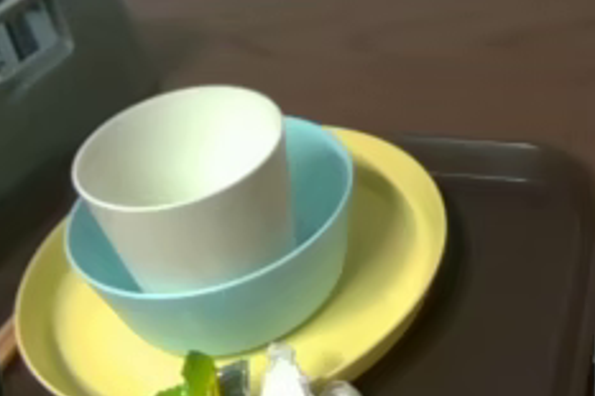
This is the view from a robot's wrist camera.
To look directly at the white cup, should a person facing the camera head-on turn right or left?
right

If the gripper is at the image centre, which way, left or right, must it move in the image to get away from the white cup?
right

